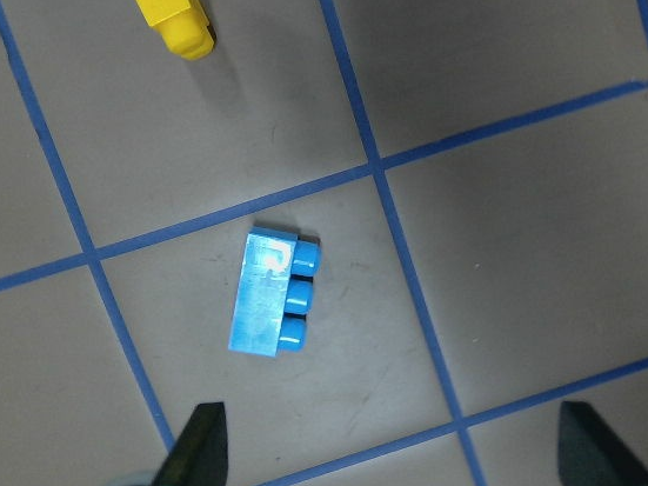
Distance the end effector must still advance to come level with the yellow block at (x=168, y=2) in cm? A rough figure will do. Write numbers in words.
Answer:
Twenty-one centimetres.
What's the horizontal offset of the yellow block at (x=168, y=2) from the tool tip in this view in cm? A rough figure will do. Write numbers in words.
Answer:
Left: thirteen centimetres.
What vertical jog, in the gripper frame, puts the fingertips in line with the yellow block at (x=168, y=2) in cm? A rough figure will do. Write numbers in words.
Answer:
Up: seventeen centimetres.
